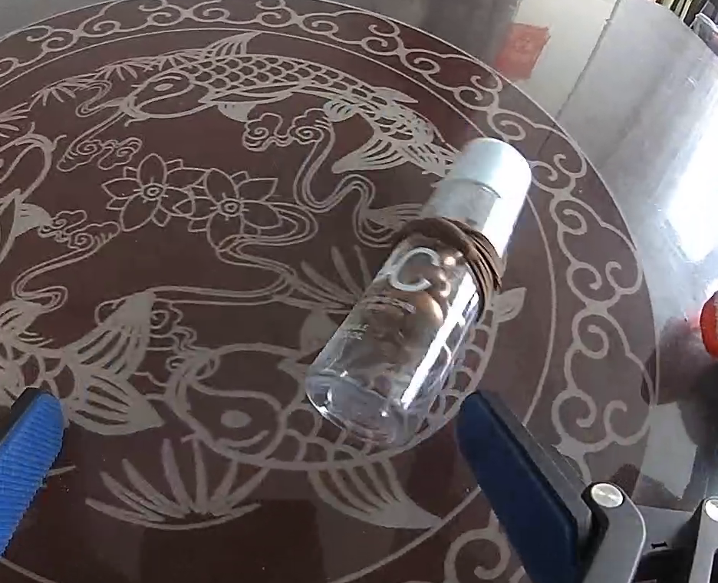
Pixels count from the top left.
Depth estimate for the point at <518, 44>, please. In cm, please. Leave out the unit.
27.0
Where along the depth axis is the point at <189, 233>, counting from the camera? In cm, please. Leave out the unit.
14.7
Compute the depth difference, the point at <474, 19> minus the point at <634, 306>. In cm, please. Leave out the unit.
9.7
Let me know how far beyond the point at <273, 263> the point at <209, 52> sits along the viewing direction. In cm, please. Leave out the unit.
4.9
